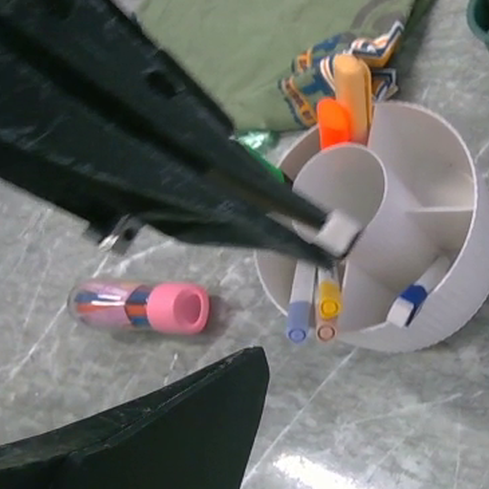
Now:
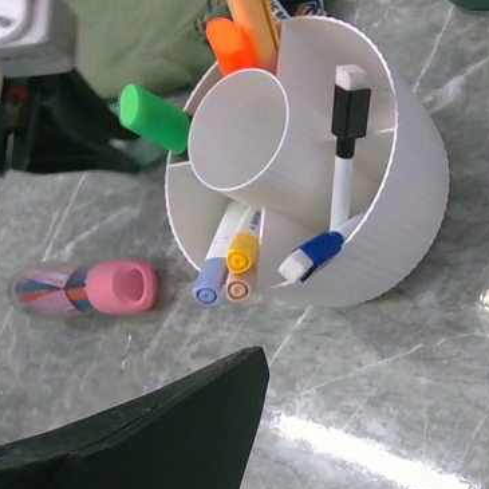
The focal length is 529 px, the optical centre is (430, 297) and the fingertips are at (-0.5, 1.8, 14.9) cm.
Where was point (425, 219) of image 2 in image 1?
[481, 283]
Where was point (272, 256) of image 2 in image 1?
[352, 304]
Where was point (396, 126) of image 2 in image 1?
[475, 206]
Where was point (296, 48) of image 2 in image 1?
[387, 129]
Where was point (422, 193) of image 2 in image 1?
[484, 261]
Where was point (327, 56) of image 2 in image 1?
[414, 139]
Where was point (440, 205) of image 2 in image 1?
out of view
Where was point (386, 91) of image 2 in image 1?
[464, 175]
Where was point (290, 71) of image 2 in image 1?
[382, 149]
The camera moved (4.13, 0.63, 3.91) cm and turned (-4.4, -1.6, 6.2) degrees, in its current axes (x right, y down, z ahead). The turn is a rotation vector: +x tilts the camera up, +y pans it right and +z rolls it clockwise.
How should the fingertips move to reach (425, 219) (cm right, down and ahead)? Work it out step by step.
Same point in image 1: (481, 283)
Lens distortion: small
Corrected for the turn = (481, 283) rotated by (4.4, 1.6, -6.2) degrees = (492, 236)
Parallax in x = 492 - 425 = 67 px
Pixels from centre = 492 - 430 = 62 px
Depth = (focal length * move right - pixels from centre * move ahead) / parallax = (529 * 4.13 - 62 * 3.91) / 67 = (2184.77 - 242.42) / 67 = 1942.35 / 67 = 29.0 cm
Right of the camera = (x - centre x) * depth / focal length = (425 - 430) * 29.0 / 529 = -0.3 cm
Down from the camera = (y - centre y) * depth / focal length = (219 - 297) * 29.0 / 529 = -4.3 cm
Offset = (right, down, depth) - fingertips = (-0.3, -4.3, 29.0) - (-0.5, 1.8, 14.9) = (0.2, -6.1, 14.1) cm
If I closed now, would that point be between the fingertips? no
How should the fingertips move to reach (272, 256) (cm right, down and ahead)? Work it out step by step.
Same point in image 1: (352, 304)
Lens distortion: small
Corrected for the turn = (352, 304) rotated by (4.4, 1.6, -6.2) degrees = (366, 271)
Parallax in x = 366 - 272 = 94 px
Pixels from centre = 366 - 430 = -64 px
Depth = (focal length * move right - pixels from centre * move ahead) / parallax = (529 * 4.13 - (-64) * 3.91) / 94 = (2184.77 - (-250.24)) / 94 = 2435.01 / 94 = 25.9 cm
Right of the camera = (x - centre x) * depth / focal length = (272 - 430) * 25.9 / 529 = -7.7 cm
Down from the camera = (y - centre y) * depth / focal length = (256 - 297) * 25.9 / 529 = -2.0 cm
Offset = (right, down, depth) - fingertips = (-7.7, -2.0, 25.9) - (-0.5, 1.8, 14.9) = (-7.2, -3.8, 11.0) cm
If I closed now, would that point be between the fingertips? no
